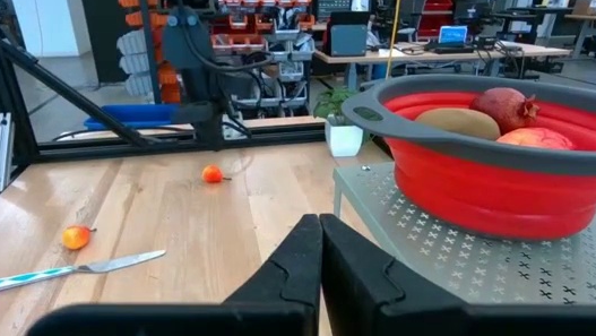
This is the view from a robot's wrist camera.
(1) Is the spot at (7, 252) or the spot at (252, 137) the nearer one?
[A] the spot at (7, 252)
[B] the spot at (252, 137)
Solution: [A]
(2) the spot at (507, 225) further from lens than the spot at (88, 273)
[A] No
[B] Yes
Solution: [A]
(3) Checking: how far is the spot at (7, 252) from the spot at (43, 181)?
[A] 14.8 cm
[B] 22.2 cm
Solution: [B]
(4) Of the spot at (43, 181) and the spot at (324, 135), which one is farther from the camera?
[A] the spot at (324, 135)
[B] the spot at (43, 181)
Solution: [A]
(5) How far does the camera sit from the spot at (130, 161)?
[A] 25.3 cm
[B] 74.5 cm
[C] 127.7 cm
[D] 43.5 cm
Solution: [B]
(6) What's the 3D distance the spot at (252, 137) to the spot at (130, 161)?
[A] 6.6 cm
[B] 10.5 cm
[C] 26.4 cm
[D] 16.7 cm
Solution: [C]
